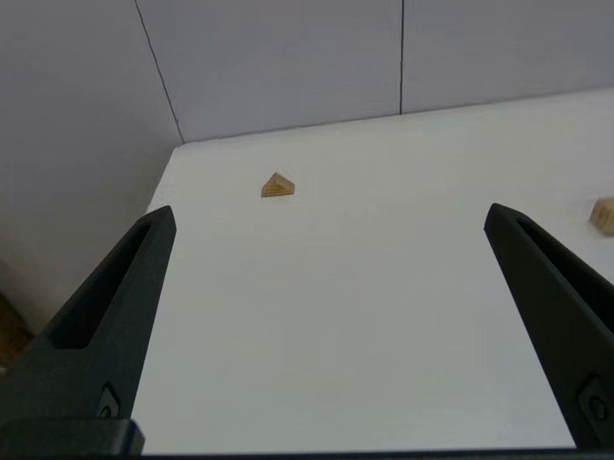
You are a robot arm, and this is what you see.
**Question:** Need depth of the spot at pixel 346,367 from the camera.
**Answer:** It's about 36.4 centimetres away.

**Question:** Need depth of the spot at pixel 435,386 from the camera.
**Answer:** It's about 34.1 centimetres away.

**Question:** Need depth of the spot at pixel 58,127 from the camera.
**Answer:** It's about 73.9 centimetres away.

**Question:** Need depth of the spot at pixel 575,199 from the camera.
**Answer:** It's about 50.6 centimetres away.

